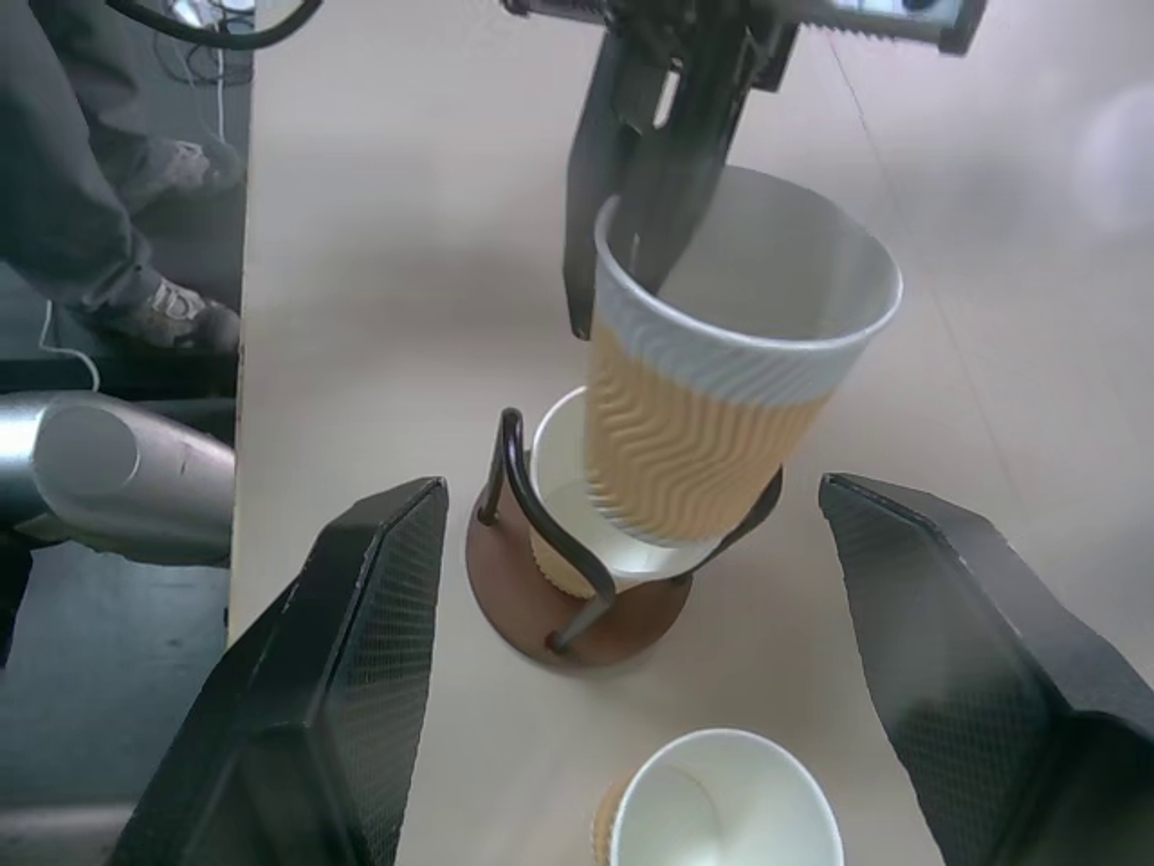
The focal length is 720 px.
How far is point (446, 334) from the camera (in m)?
0.352
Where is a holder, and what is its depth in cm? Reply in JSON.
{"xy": [554, 626], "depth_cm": 29.8}
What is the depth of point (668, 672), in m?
0.303
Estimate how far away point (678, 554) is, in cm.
21.8
